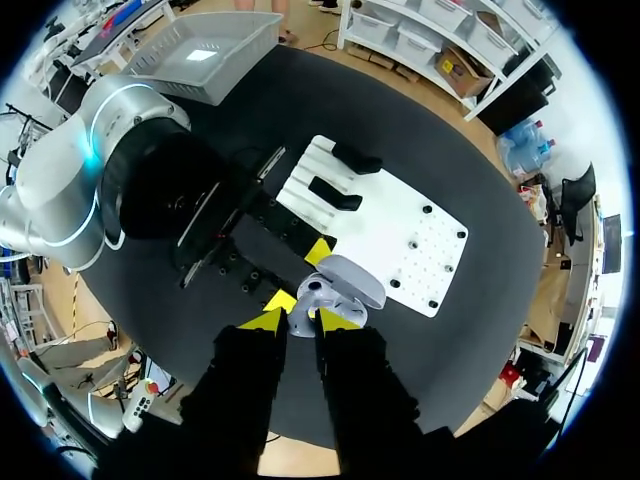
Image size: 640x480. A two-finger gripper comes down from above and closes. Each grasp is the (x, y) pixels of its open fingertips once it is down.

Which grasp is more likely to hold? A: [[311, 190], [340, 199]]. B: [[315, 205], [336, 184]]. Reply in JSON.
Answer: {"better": "B", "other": "too_narrow"}

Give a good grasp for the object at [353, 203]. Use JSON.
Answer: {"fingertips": [[324, 212], [339, 184]]}

